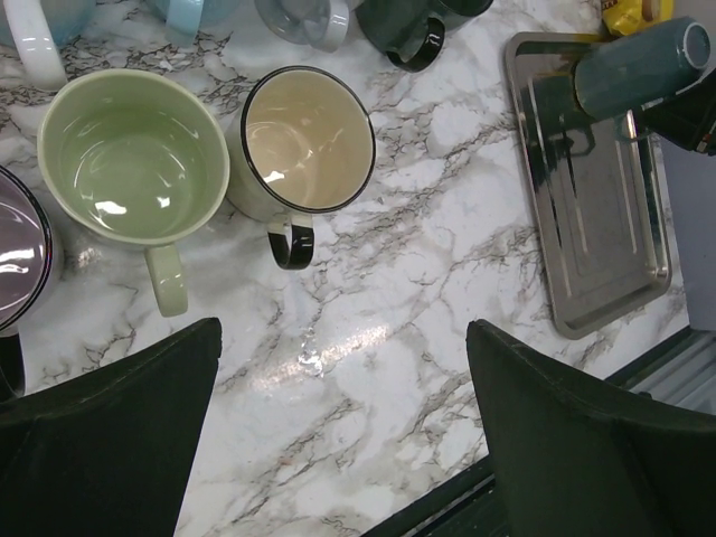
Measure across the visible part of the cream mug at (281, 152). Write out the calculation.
Physical size ≈ 8.3 cm
Opposite edges: (235, 118), (350, 203)
Size in the image = sqrt((350 - 235)^2 + (203 - 118)^2) = 143 px
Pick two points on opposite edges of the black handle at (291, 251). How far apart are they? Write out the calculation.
Physical size ≈ 2.8 cm
Opposite edges: (291, 225), (291, 269)
Size in the image = 269 - 225 = 44 px
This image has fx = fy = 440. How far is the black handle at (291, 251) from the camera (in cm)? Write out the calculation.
Distance from the camera = focal length * physical size / size in the image = 440 * 2.8 / 44 = 28.0 cm
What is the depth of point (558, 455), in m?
0.08
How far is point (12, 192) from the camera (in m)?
0.20
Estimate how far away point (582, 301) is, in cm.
52.4
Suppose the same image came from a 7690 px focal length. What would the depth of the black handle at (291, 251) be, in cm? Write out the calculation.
Distance from the camera = focal length * physical size / size in the image = 7690 * 2.8 / 44 = 489.4 cm
